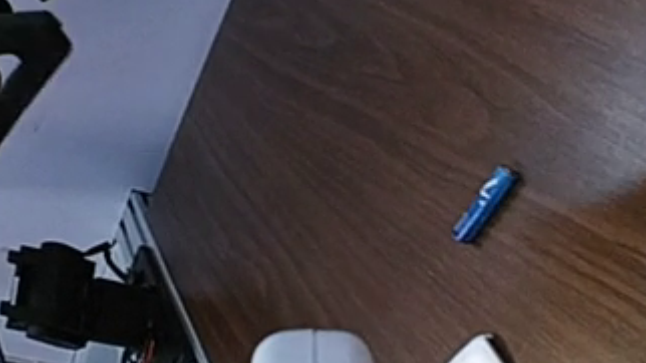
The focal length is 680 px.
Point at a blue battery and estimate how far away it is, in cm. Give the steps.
Position in the image: (502, 181)
Edges: (457, 241), (509, 172)
Apparent span = sqrt((509 - 457)^2 + (241 - 172)^2) = 86 px
Physical span ≈ 4.2 cm
Depth = focal length * physical span / apparent span = 680 * 4.2 / 86 = 33.2 cm
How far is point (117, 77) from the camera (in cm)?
73.6
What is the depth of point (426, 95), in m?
0.389
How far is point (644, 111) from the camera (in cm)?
25.8
